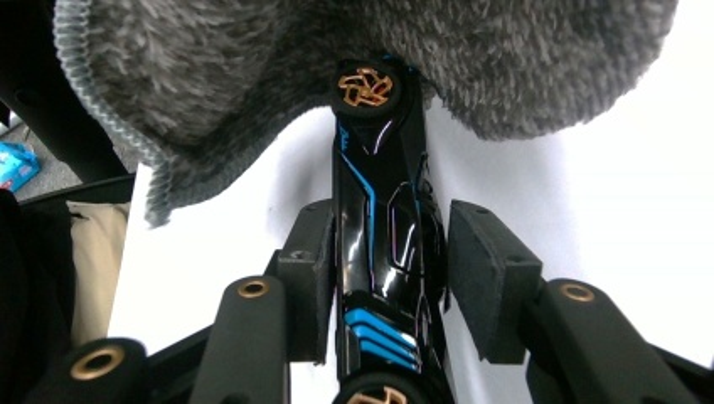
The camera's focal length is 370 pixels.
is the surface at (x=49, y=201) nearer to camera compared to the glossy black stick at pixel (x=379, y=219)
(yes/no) No.
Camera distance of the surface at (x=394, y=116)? Approximately 8.9 cm.
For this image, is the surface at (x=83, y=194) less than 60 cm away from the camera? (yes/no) Yes.
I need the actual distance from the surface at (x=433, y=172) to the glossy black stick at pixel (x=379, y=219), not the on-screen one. Approximately 10.0 cm.
